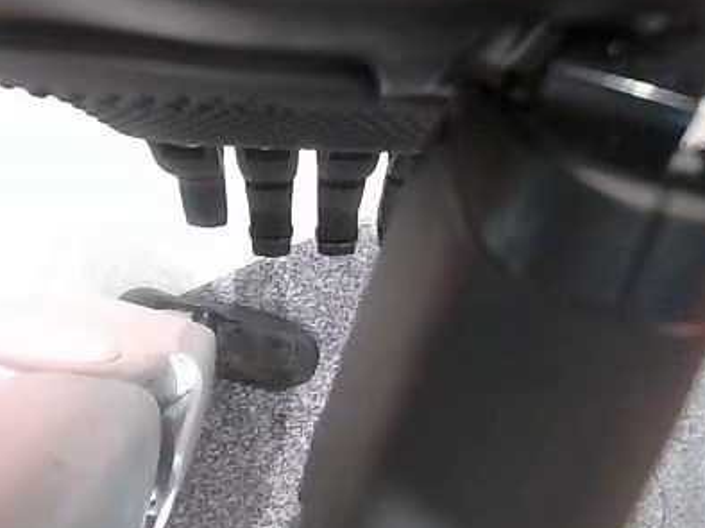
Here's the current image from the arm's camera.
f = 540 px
Input: Need depth of pixel (x=287, y=267) from the camera. (Unit: inches) Answer in a sentence.
Output: In this image, the depth of pixel (x=287, y=267) is roughly 22.0 in.
Input: Check if pixel (x=432, y=215) is closer to camera than pixel (x=6, y=106). (yes/no)
Output: yes
Input: Is pixel (x=267, y=355) located more distant from the camera compared to pixel (x=408, y=221)? (yes/no)
Output: yes
Input: Depth reading at pixel (x=559, y=405)? (Unit: inches) Answer in a sentence.
Output: The distance from the camera to pixel (x=559, y=405) comes out to 2.6 in.
